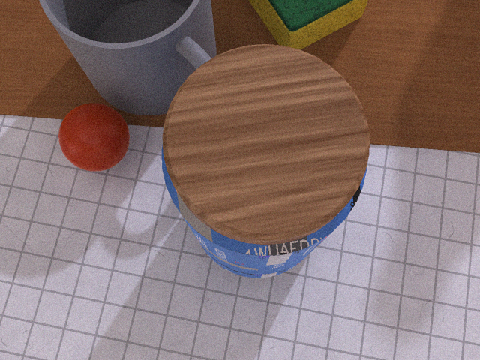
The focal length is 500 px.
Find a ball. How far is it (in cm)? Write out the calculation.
Location: (94, 137)
Edges: (69, 112), (118, 162)
Size in pixels = sqrt((118 - 69)**2 + (162 - 112)**2) = 70 px
Real size ~ 4.1 cm
Depth = focal length * real size / size in pixels = 500 * 4.1 / 70 = 29.3 cm
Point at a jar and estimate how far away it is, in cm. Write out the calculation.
Location: (264, 156)
Edges: (186, 223), (342, 77)
Size in pixels = sqrt((342 - 186)**2 + (223 - 77)**2) = 214 px
Real size ~ 8.0 cm
Depth = focal length * real size / size in pixels = 500 * 8.0 / 214 = 18.7 cm
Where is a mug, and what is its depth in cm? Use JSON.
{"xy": [142, 63], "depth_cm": 27.2}
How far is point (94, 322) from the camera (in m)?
0.308
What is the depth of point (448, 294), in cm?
31.0
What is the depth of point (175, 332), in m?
0.306
